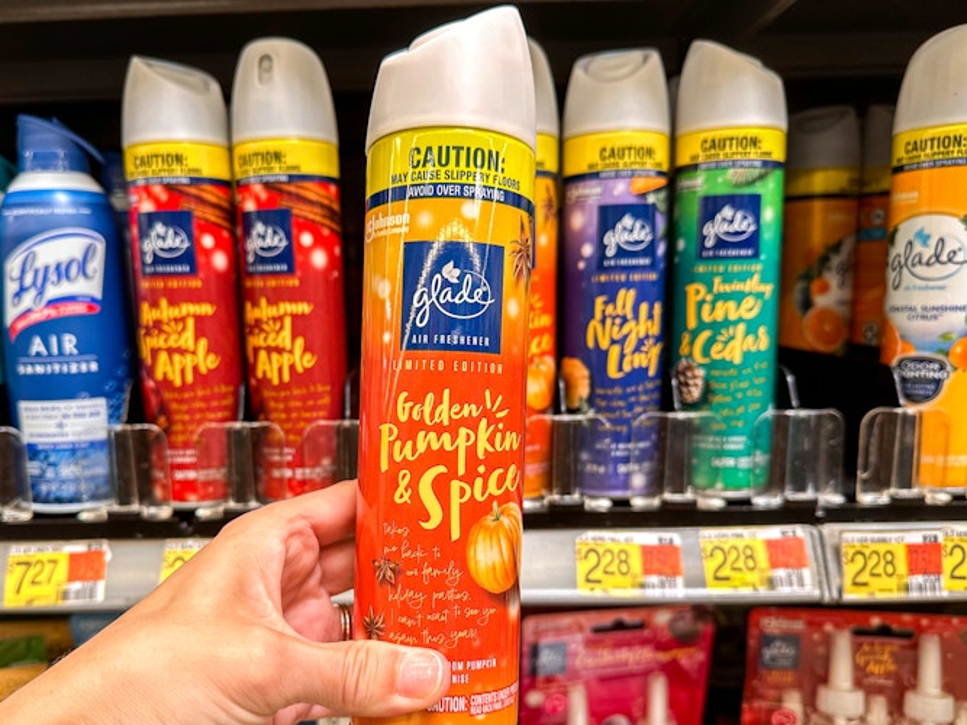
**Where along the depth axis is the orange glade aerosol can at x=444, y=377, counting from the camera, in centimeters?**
40.8 centimeters.

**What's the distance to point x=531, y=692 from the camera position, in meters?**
0.640 meters.

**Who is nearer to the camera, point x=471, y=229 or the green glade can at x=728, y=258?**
Point x=471, y=229.

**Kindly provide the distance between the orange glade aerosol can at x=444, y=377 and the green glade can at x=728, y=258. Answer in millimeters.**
186 millimeters.

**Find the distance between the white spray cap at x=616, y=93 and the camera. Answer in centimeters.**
51.8 centimeters.

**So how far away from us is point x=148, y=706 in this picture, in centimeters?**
41.5 centimeters.

